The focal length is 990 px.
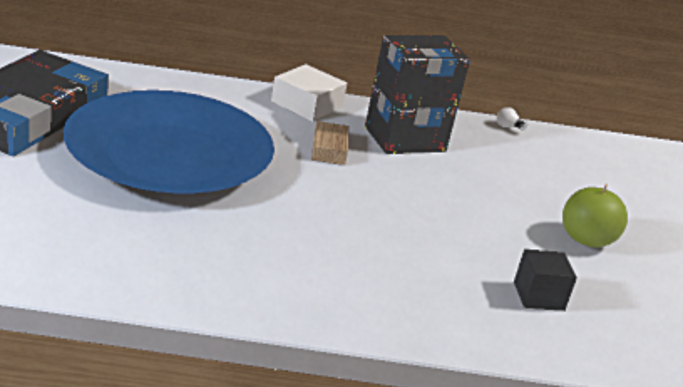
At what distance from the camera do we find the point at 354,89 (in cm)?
292.1

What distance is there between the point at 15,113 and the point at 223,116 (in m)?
0.23

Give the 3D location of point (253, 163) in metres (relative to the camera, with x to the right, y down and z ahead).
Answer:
(-0.093, -0.032, 1.036)

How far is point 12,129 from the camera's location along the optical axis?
979mm

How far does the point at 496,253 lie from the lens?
1.00m

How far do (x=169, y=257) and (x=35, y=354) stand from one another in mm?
954

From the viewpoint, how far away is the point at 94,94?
1.10 metres

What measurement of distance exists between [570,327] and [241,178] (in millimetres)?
346

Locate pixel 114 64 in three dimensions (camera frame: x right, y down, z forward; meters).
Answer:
(-0.285, -0.163, 1.222)

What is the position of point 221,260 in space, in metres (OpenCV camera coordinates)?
(-0.111, 0.062, 0.906)

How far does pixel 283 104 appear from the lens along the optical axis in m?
1.19

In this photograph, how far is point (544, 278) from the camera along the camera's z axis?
2.984 feet

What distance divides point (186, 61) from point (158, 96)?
182.1 cm

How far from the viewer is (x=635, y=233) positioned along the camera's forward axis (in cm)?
107.7

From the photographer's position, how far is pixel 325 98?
1.18 metres

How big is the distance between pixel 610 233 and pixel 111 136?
527 millimetres

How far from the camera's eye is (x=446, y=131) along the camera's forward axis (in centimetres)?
114.8
